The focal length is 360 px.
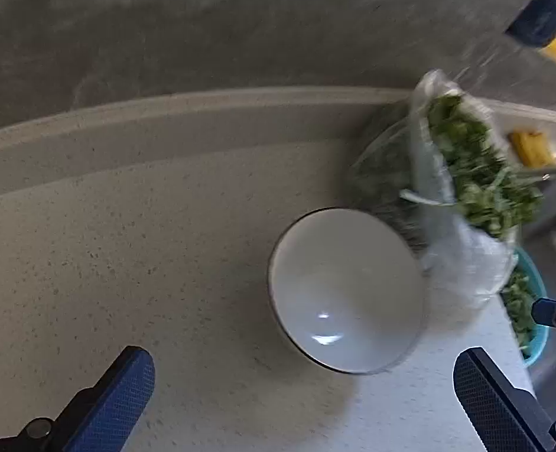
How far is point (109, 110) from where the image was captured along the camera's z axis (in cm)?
29.6

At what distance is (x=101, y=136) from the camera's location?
0.975 ft

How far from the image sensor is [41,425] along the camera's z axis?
0.06 metres

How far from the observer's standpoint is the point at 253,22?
0.28 meters

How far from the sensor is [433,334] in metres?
0.35

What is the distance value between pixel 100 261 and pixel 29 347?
3.89 inches

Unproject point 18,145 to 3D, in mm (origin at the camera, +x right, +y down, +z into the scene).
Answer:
(-227, -76, 258)

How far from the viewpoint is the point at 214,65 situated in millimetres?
309

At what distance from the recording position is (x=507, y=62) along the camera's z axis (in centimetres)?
40.4

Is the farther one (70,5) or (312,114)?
(312,114)

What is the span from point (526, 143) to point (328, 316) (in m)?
0.55

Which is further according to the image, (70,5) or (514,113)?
(514,113)

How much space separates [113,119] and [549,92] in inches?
26.84

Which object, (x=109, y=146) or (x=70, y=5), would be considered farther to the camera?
(x=109, y=146)

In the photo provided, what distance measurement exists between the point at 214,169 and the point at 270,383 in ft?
0.70

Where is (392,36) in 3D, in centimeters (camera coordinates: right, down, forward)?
(11.4, -19.8, 33.1)

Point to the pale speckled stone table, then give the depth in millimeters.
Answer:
(20, 341), 239 millimeters

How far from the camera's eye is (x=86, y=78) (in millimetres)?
266
